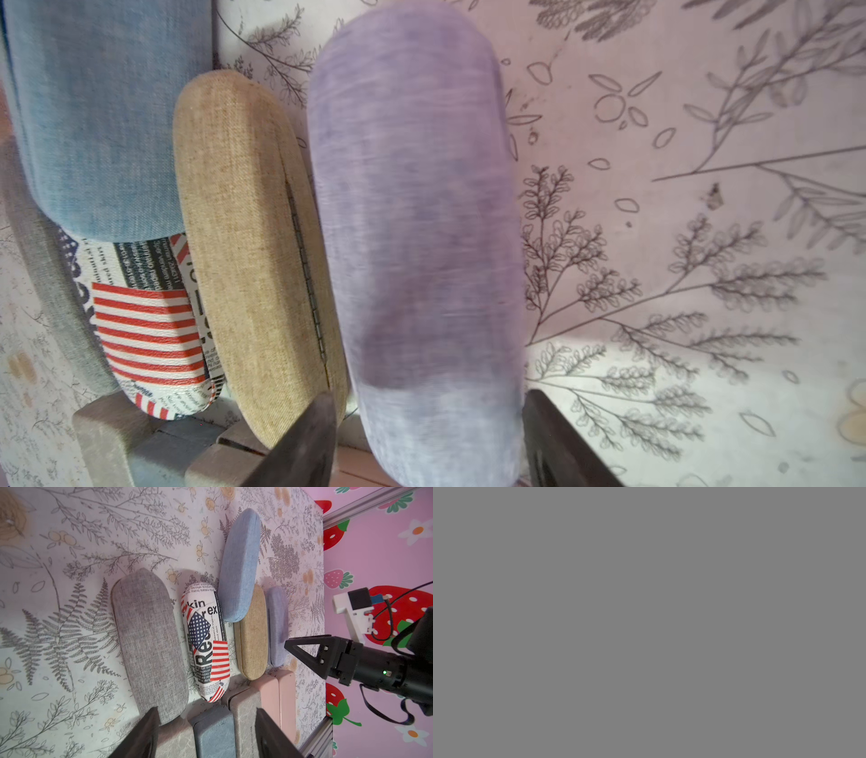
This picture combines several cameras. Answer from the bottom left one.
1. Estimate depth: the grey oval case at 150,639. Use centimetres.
15.8 cm, roughly.
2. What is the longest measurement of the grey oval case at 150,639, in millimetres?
close to 160 mm
